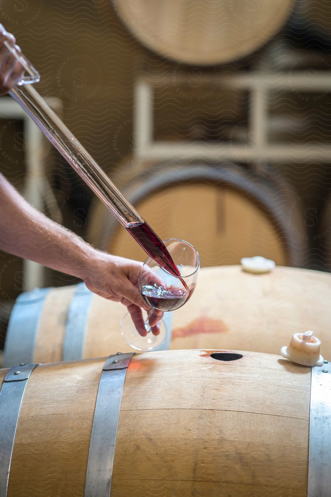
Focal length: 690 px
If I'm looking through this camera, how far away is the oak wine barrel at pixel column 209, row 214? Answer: About 1.789 m
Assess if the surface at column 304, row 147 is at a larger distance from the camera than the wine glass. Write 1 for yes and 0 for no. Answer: 1
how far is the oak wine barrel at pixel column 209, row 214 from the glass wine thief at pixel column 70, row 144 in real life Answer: About 0.720 m
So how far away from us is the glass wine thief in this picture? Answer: About 1.127 m
